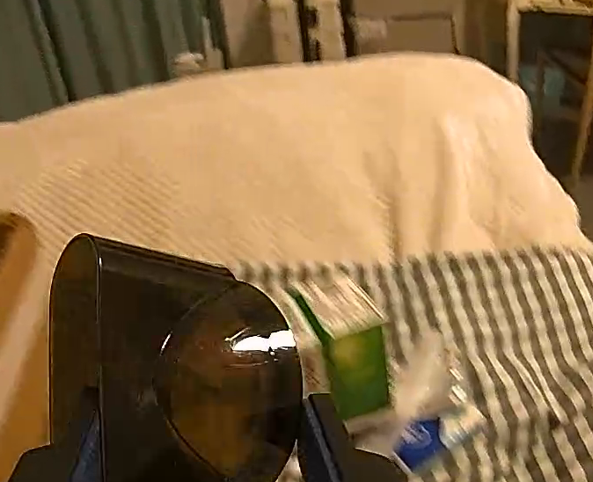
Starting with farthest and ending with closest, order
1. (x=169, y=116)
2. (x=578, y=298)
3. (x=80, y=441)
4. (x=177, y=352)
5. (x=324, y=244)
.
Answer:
(x=169, y=116)
(x=324, y=244)
(x=578, y=298)
(x=177, y=352)
(x=80, y=441)

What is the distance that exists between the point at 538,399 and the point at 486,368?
0.054 m

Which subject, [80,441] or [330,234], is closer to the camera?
[80,441]

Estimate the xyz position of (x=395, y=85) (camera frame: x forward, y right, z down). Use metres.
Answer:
(0.713, 0.139, -0.210)

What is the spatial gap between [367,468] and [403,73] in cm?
71.4

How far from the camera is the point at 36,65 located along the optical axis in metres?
2.232

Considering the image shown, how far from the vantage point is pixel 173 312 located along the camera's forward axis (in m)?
0.111

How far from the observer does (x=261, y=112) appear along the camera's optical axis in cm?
67.3

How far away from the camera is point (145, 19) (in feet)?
7.331

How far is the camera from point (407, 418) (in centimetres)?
38.0

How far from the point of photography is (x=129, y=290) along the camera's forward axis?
0.108 meters

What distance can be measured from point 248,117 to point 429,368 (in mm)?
398

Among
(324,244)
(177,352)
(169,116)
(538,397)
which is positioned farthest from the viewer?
(169,116)

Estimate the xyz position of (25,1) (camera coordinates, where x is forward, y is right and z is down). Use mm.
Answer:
(2079, -1194, -1122)

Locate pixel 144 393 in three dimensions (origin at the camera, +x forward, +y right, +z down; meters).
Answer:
(0.102, -0.030, 0.030)

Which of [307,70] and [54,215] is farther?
[307,70]

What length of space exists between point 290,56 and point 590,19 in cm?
123.5

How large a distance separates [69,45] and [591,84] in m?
2.158

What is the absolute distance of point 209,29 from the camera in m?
2.263

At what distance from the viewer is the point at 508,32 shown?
73.87 inches

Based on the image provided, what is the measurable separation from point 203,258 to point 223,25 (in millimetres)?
1949

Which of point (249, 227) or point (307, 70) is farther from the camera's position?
point (307, 70)

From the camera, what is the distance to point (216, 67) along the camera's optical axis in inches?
89.88
